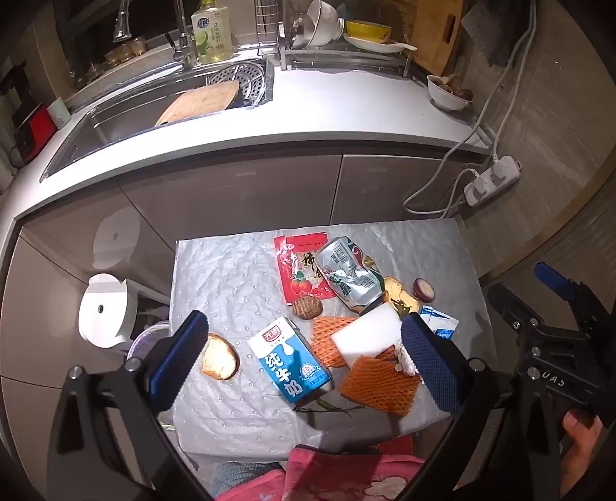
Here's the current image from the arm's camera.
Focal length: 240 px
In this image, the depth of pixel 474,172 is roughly 400 millimeters.
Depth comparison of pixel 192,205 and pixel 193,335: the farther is pixel 192,205.
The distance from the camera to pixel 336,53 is 450 millimeters.
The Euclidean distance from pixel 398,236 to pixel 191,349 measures 418 millimeters.
